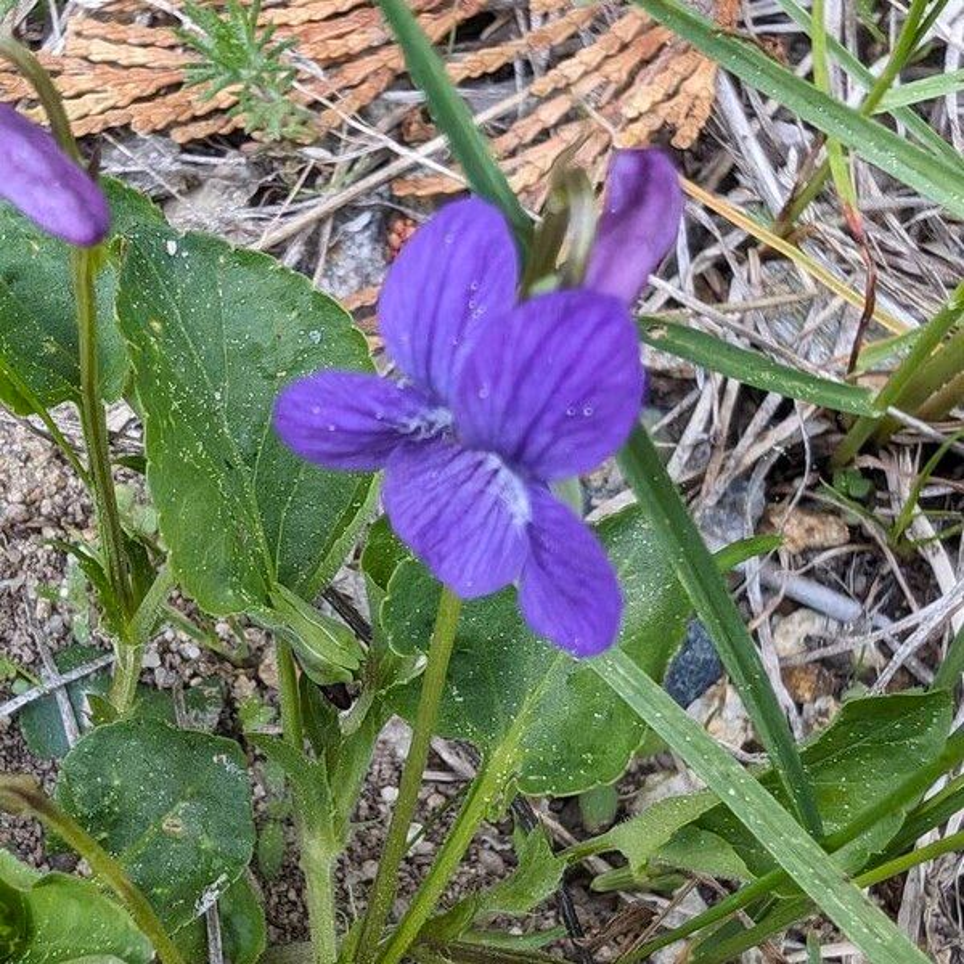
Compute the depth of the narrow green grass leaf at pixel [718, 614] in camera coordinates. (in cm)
Approximately 11.9 centimetres
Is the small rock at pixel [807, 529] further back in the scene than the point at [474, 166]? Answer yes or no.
Yes
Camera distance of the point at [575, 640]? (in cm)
Approximately 10.6 centimetres
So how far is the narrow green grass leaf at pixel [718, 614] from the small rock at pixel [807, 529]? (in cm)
Approximately 5.7 centimetres
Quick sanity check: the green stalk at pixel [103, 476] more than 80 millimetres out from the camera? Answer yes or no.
Yes
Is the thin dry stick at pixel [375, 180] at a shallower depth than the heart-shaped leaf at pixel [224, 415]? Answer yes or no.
No
